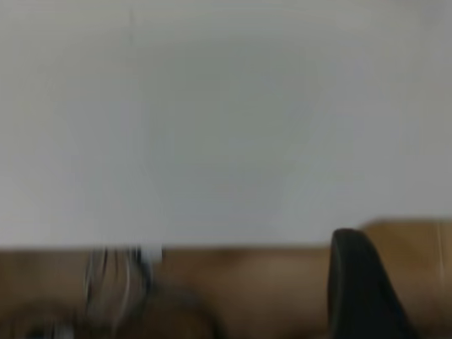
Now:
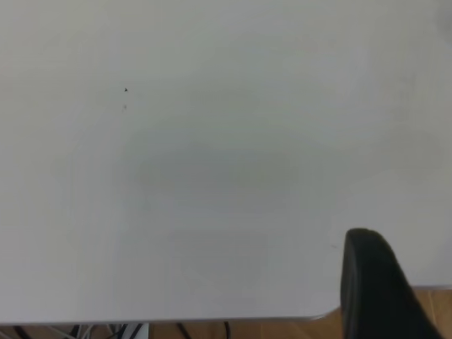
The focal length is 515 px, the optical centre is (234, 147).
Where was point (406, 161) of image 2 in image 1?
[424, 92]
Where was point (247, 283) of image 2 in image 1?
[257, 216]
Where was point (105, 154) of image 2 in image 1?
[112, 84]
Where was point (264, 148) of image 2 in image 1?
[276, 78]
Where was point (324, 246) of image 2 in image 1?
[334, 180]
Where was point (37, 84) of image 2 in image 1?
[36, 6]
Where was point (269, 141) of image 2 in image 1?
[281, 70]
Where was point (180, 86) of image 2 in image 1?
[187, 8]
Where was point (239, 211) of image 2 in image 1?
[250, 144]
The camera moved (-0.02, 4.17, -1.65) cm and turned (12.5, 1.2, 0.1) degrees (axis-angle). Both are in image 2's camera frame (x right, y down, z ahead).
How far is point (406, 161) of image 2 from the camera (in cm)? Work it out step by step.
In image 1: (424, 92)
Lens distortion: small
Without the rotation = (424, 92) rotated by (-12.5, -1.2, -0.1) degrees = (412, 204)
Parallax in y = 204 - 161 = 43 px
Pixels from centre = 204 - 147 = 57 px
Depth = (focal length * move down - pixels from centre * move ahead) / parallax = (515 * 4.17 - 57 * (-1.65)) / 43 = (2147.55 - (-94.05)) / 43 = 2241.6 / 43 = 52.1 cm
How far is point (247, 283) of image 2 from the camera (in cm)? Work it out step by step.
In image 1: (257, 216)
Lens distortion: small
Without the rotation = (257, 216) rotated by (-12.5, -1.2, -0.1) degrees = (247, 336)
Parallax in y = 336 - 283 = 53 px
Pixels from centre = 336 - 147 = 189 px
Depth = (focal length * move down - pixels from centre * move ahead) / parallax = (515 * 4.17 - 189 * (-1.65)) / 53 = (2147.55 - (-311.85)) / 53 = 2459.4 / 53 = 46.4 cm
